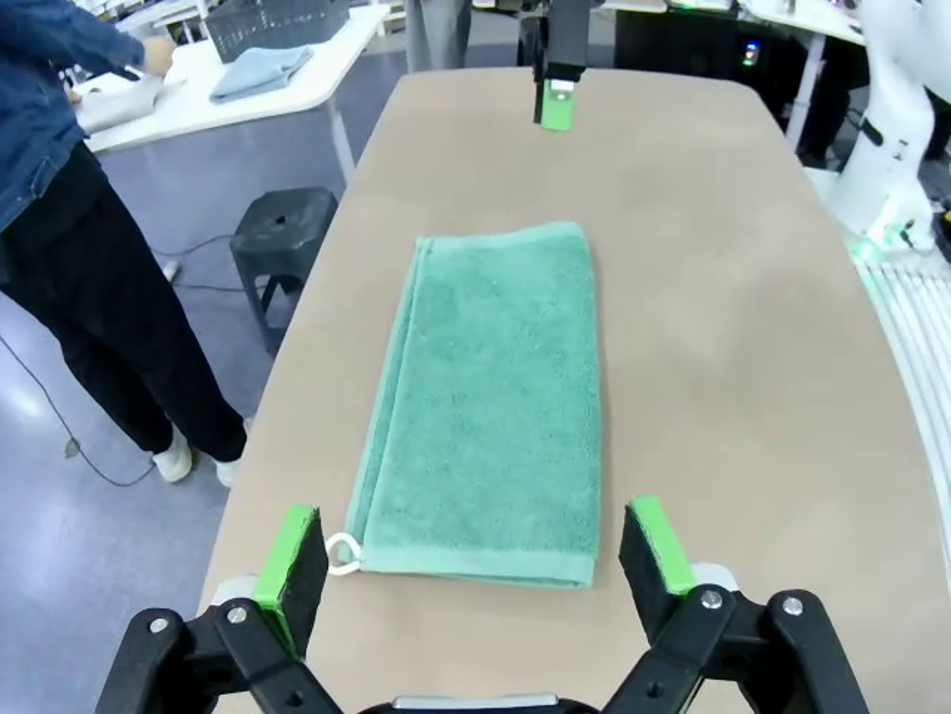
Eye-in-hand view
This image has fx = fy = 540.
quick one: x, y, z of the small white tag from the camera in millimetres? axes x right, y down, z forward. -> -94, 135, 363
